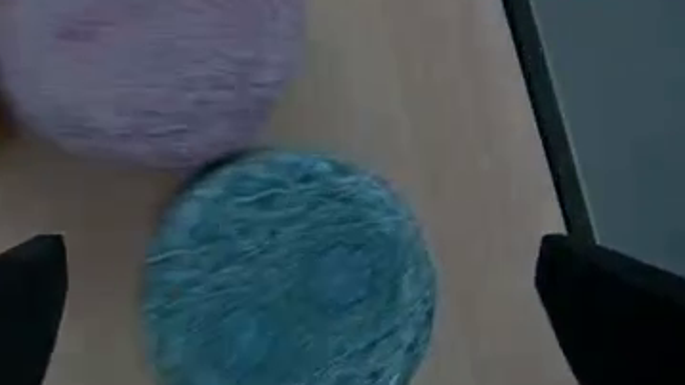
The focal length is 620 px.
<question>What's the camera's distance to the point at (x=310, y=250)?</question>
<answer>Roughly 12.4 centimetres from the viewpoint.</answer>
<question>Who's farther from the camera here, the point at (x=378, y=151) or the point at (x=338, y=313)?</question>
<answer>The point at (x=378, y=151), by depth.</answer>
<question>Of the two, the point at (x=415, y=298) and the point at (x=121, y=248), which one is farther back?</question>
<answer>The point at (x=121, y=248).</answer>
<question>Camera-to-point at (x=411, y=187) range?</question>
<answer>Roughly 17.1 centimetres.</answer>
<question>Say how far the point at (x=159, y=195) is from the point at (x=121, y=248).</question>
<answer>My estimate is 1.7 centimetres.</answer>
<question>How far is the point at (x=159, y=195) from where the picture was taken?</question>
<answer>Roughly 15.5 centimetres.</answer>
